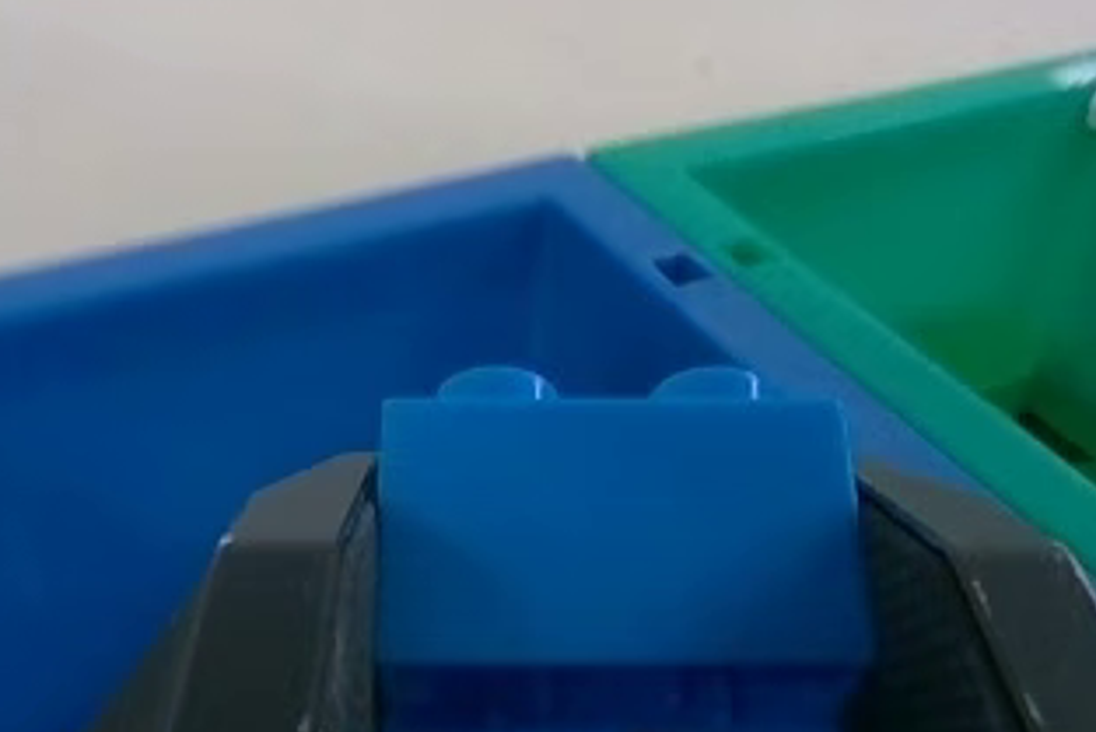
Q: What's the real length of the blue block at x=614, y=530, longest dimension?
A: 0.031 m
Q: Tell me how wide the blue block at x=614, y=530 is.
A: 0.019 m
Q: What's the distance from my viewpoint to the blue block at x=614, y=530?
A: 0.090 m
